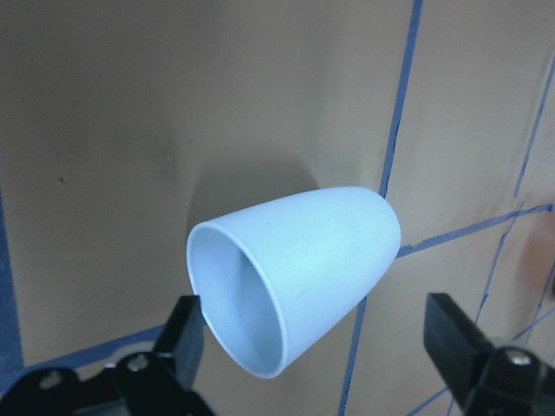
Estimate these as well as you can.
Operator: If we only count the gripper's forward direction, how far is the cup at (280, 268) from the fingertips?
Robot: Around 0.5 inches
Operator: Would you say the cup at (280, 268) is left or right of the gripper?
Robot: Left
